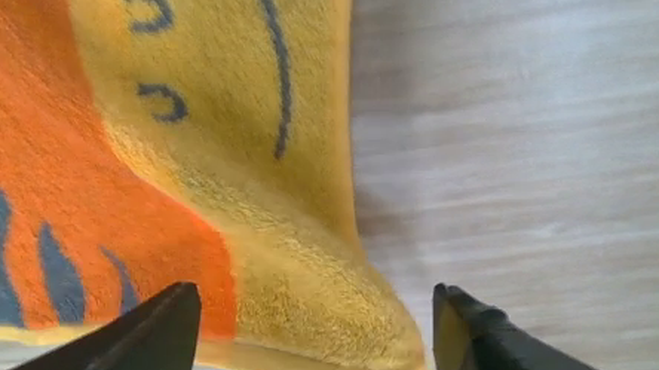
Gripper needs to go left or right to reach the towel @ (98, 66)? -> left
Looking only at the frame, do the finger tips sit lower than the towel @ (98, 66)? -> yes
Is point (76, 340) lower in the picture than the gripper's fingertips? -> yes
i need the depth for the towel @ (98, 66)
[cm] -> 17.7 centimetres
